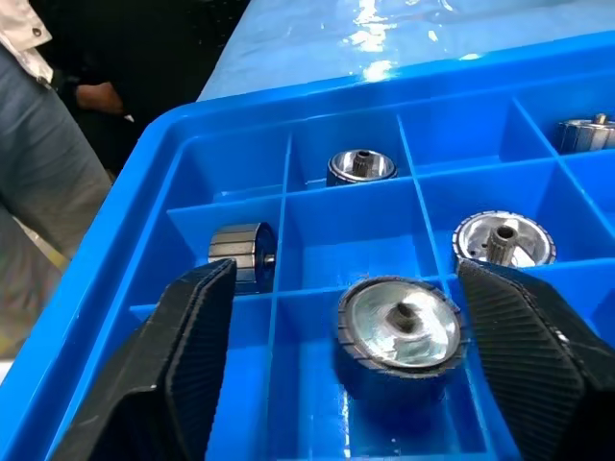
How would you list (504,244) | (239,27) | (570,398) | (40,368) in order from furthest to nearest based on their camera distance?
(239,27), (504,244), (40,368), (570,398)

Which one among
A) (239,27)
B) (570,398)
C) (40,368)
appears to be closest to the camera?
(570,398)

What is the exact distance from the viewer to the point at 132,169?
0.155 metres

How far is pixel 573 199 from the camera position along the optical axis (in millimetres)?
136

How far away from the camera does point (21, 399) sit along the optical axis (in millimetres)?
93

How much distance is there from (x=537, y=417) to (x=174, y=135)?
0.169m

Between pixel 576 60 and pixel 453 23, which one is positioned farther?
pixel 453 23

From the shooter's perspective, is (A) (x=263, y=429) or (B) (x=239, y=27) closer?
(A) (x=263, y=429)

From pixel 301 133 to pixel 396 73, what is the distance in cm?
5.1

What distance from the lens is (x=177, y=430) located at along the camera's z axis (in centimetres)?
6.1

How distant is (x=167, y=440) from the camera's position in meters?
0.061

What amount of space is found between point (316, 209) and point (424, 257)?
0.047 meters

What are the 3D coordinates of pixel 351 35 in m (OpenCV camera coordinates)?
(0.047, -0.188, 0.354)

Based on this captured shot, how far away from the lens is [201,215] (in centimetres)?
15.7

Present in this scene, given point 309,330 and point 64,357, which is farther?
point 309,330

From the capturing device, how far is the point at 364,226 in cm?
16.4

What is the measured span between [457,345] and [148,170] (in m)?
0.131

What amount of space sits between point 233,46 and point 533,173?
0.343 metres

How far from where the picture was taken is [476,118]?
0.567ft

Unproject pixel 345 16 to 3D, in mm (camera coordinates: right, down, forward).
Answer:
(46, -227, 390)

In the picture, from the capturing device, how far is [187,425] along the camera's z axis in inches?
2.52

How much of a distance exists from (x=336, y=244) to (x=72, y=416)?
0.114 meters

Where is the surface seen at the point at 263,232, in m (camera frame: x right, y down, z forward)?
(-0.015, 0.000, 0.149)
